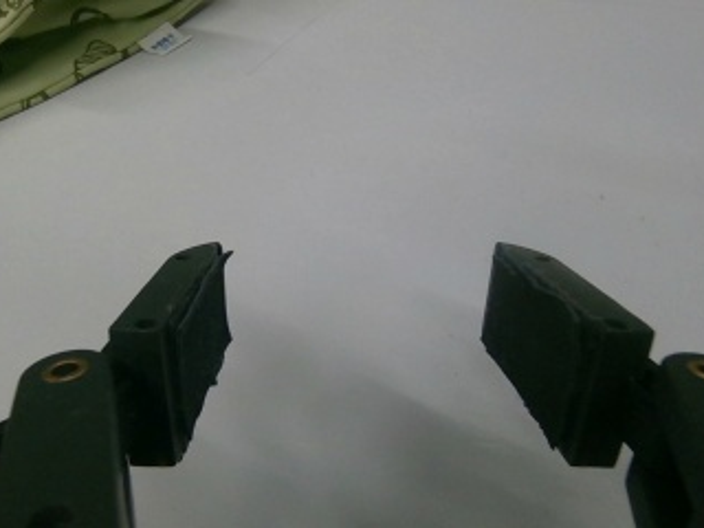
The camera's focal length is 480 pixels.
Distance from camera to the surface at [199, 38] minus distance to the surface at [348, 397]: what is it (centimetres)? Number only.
16.5
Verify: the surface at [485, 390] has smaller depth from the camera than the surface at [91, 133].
Yes.
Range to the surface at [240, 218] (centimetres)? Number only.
17.7
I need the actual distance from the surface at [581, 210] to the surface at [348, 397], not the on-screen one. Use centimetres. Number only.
10.7
